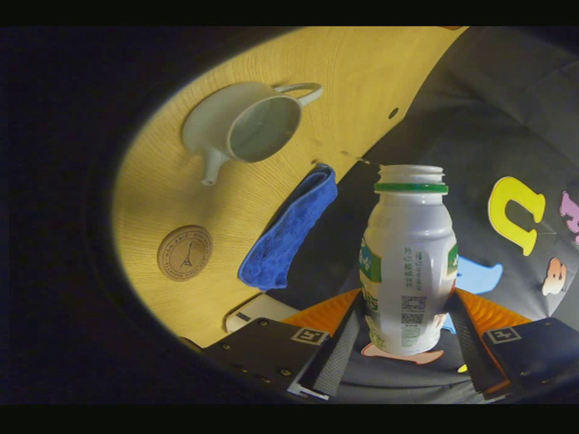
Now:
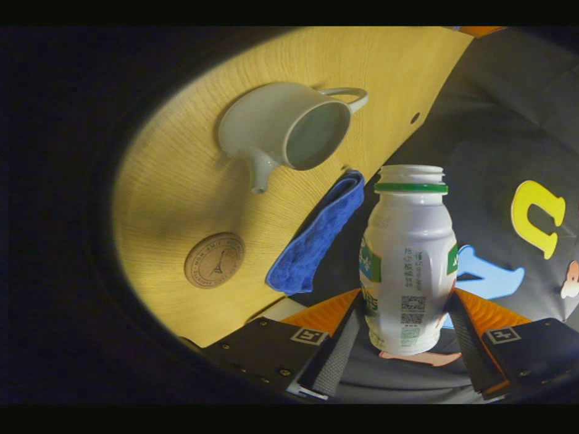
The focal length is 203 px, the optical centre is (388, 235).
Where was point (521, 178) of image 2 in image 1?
[500, 174]
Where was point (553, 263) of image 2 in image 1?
[533, 260]
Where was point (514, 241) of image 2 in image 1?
[492, 238]
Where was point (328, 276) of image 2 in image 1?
[301, 272]
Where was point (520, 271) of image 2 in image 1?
[498, 267]
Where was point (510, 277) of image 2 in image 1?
[488, 274]
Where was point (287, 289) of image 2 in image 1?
[261, 285]
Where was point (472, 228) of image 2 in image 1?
hidden
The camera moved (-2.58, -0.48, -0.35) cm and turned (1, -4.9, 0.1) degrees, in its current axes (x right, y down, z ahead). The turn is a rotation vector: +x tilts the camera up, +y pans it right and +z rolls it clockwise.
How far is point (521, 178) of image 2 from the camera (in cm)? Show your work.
In image 1: (500, 174)
Lens distortion: too large to triangulate
Depth by eye ≈ 59.7 cm
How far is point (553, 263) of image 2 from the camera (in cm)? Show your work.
In image 1: (533, 260)
Lens distortion: too large to triangulate
Depth by eye ≈ 55.2 cm
